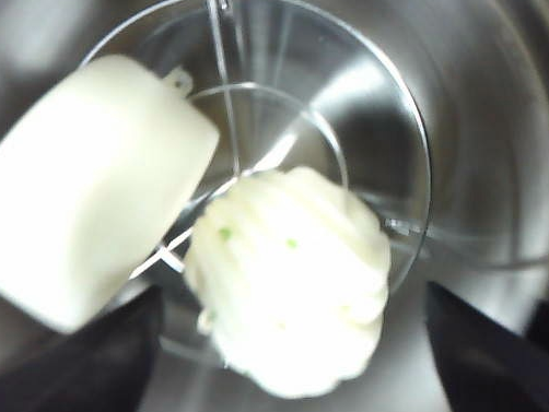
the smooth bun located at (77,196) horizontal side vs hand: Left.
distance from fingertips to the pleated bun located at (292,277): 1.3 cm.
